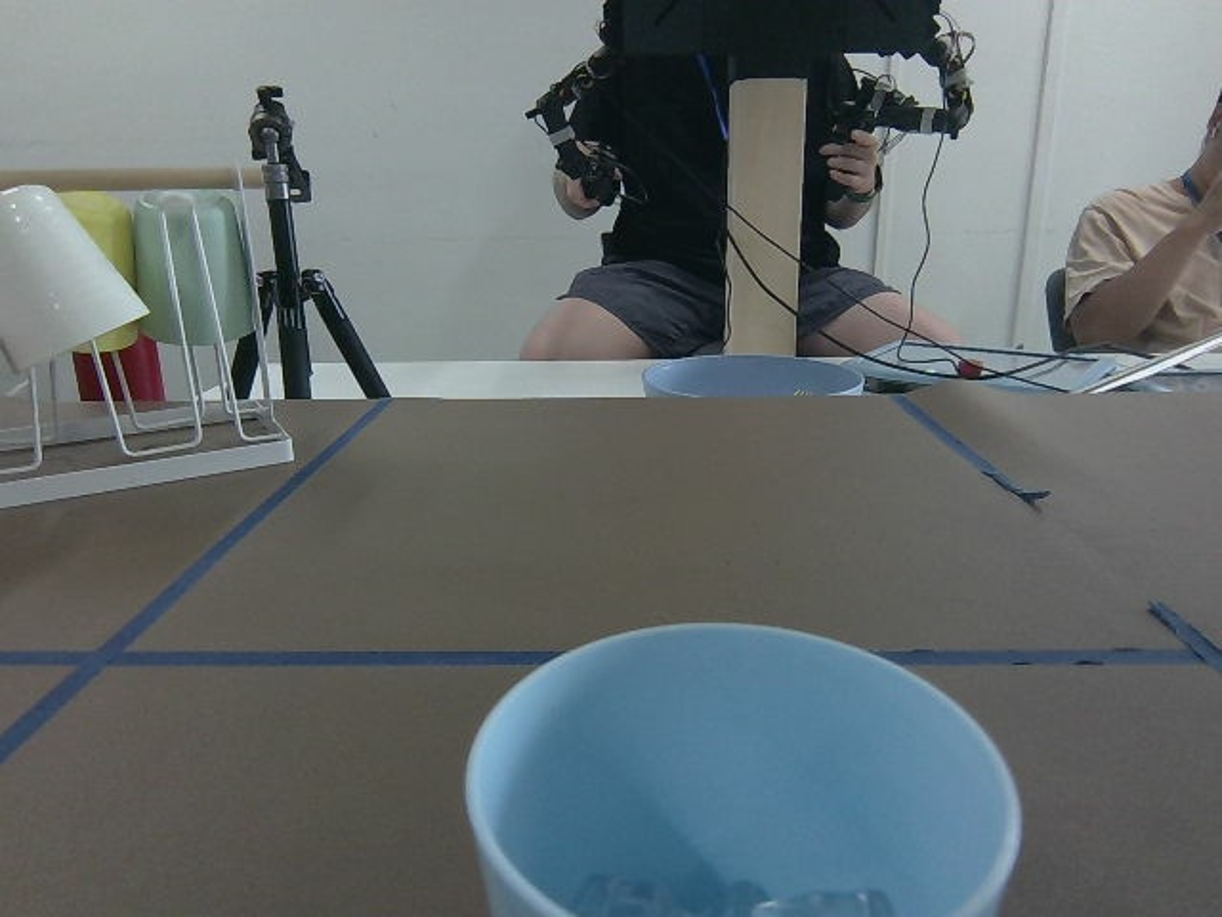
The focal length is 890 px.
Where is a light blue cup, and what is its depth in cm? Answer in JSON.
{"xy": [694, 759], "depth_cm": 16.3}
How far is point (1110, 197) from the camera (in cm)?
174.5
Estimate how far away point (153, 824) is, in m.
0.24
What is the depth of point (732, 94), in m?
1.19
